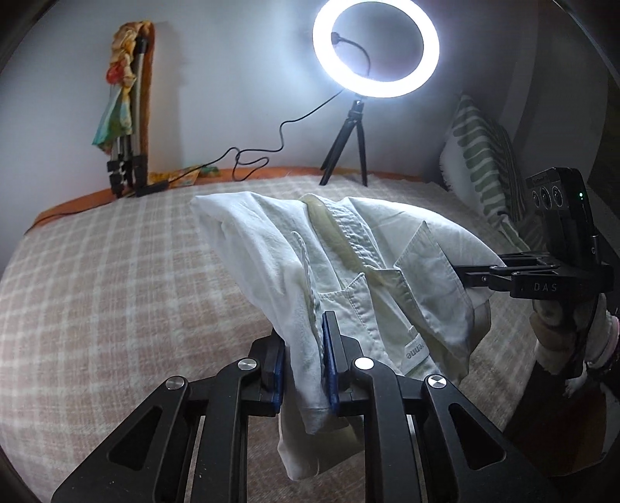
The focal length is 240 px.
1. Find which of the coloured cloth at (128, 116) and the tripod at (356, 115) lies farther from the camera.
the tripod
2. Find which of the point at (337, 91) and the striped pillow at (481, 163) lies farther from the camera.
the striped pillow at (481, 163)
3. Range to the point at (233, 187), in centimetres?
42.1cm
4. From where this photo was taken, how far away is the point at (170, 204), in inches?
13.7in
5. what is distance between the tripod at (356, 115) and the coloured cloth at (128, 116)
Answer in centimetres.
44.9cm
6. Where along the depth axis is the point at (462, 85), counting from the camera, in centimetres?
56.7cm
